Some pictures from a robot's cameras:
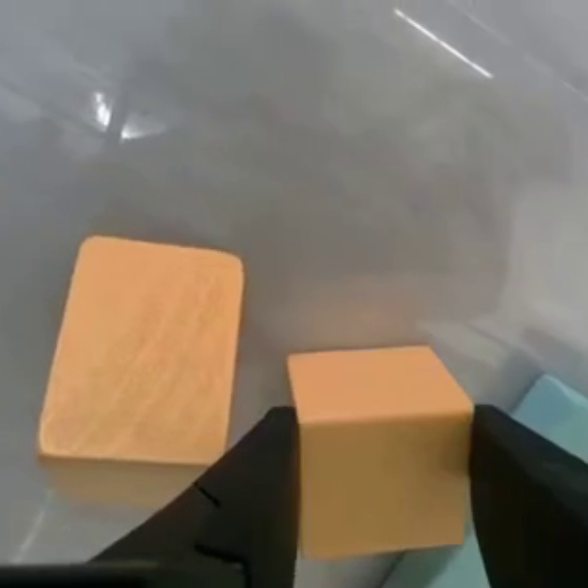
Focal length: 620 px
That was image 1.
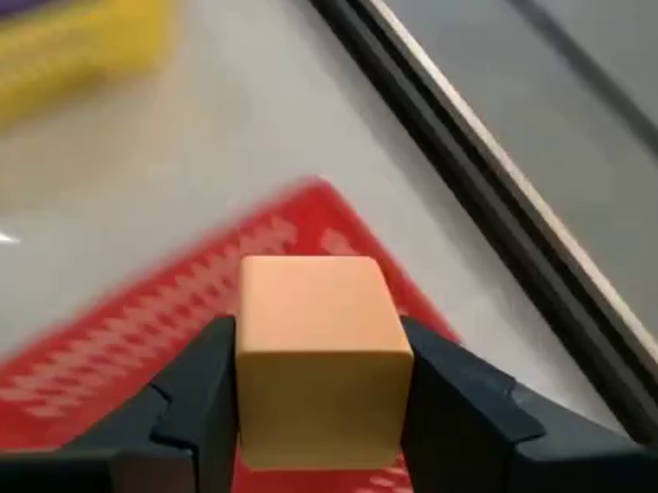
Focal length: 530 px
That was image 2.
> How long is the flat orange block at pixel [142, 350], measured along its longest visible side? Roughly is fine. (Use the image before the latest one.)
roughly 46 millimetres
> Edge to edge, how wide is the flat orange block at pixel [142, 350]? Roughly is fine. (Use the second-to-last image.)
roughly 29 millimetres
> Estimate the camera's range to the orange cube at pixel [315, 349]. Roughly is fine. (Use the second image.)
roughly 82 millimetres
